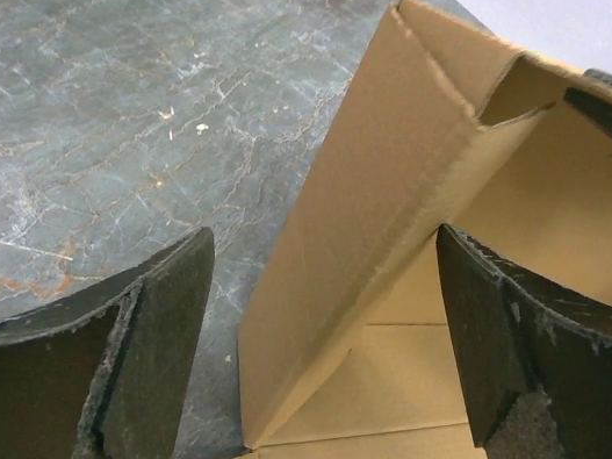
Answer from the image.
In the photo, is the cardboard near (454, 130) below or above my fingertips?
Above.
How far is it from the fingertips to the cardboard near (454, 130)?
Roughly 2.5 inches.
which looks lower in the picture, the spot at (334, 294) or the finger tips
The spot at (334, 294).
